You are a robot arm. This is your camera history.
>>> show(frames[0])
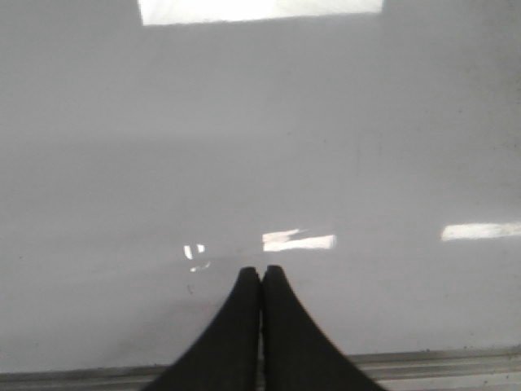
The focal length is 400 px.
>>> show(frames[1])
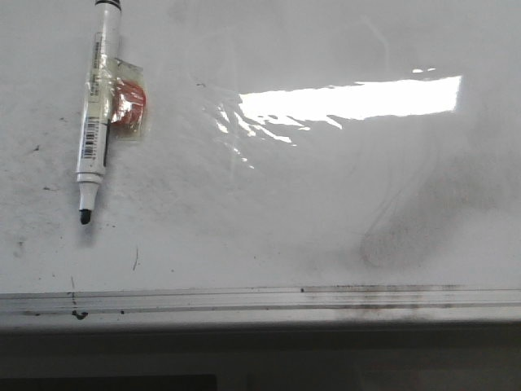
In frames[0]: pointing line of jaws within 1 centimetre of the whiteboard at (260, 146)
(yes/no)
no
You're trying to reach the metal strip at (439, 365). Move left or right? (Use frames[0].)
right
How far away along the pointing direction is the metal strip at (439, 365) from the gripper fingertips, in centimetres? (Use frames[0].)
1.6 centimetres
